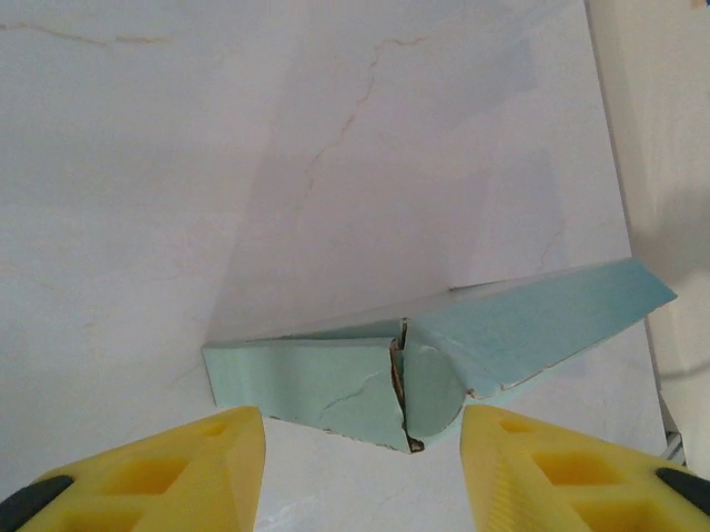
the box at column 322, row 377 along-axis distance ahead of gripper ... 4.0cm
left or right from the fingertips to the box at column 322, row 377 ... left
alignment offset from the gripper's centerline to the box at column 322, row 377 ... 1.3cm left, 2.0cm down
